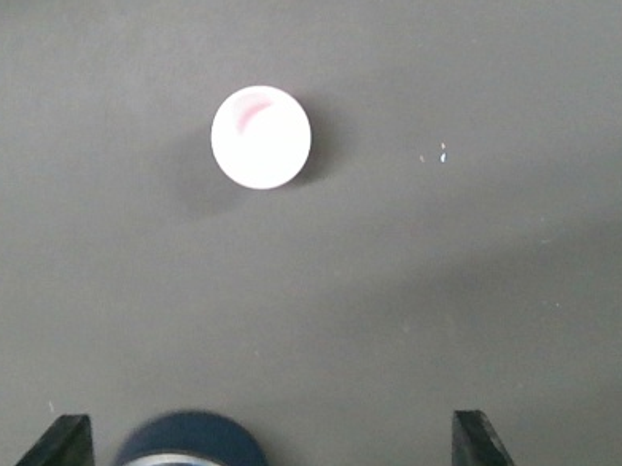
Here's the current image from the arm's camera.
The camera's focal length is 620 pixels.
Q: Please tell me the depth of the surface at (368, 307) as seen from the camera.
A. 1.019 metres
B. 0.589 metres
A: B
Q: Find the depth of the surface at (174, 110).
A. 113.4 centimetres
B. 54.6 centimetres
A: B
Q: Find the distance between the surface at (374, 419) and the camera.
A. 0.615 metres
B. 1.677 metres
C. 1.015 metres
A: A
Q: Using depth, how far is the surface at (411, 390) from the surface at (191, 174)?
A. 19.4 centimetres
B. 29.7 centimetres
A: B
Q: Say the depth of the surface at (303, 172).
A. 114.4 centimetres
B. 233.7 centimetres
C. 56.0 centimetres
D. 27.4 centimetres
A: C
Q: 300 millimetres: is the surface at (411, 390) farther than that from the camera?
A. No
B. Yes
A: B
